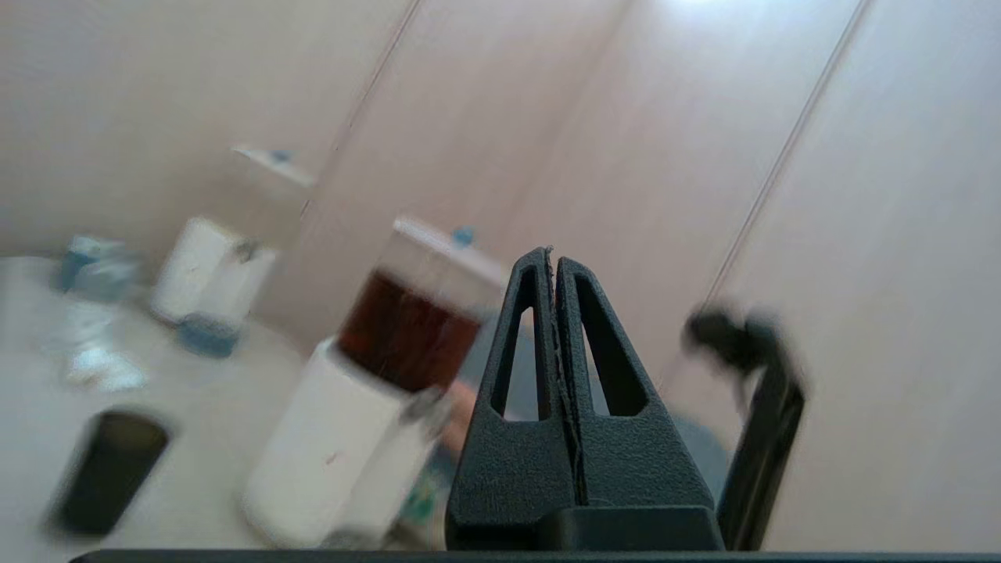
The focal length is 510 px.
The black cup measures 6.5 cm across.
